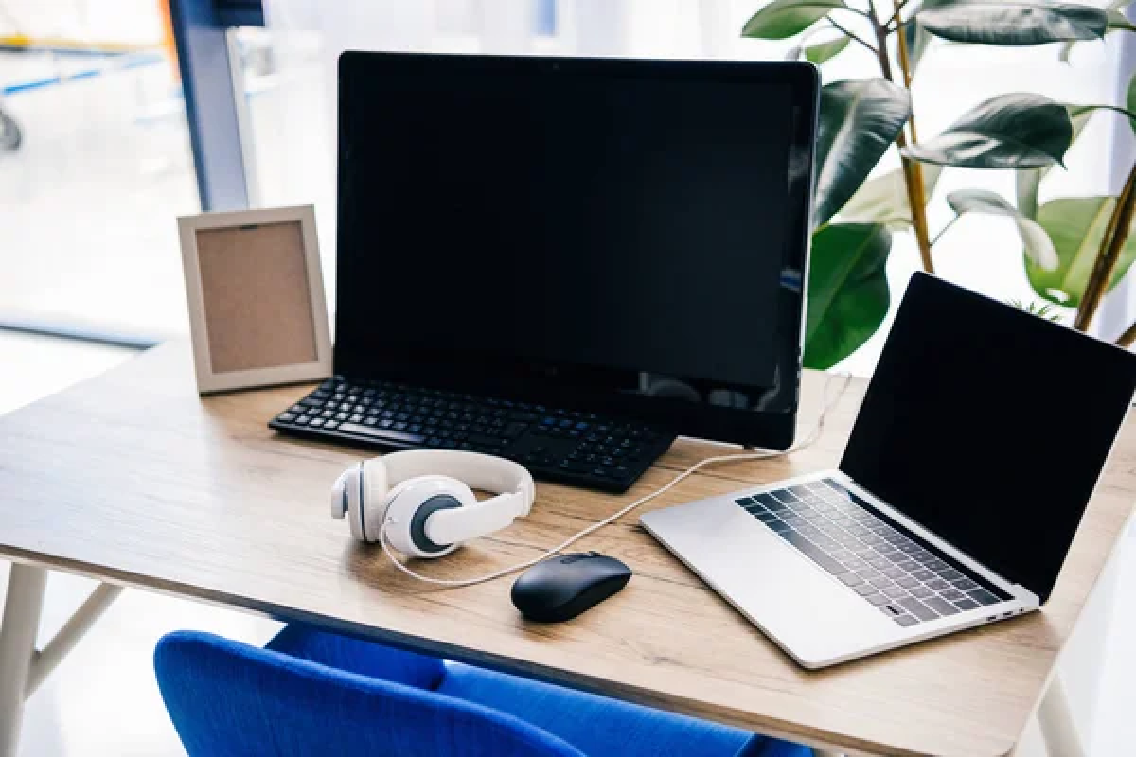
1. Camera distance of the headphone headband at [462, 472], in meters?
roughly 1.668 m
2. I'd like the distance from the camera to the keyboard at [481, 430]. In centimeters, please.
roughly 174.9 cm
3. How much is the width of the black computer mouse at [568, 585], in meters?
roughly 0.049 m
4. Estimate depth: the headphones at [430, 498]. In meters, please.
roughly 1.533 m
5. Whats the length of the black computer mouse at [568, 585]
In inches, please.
roughly 3.9 in
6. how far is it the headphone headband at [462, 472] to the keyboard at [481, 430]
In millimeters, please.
roughly 90 mm
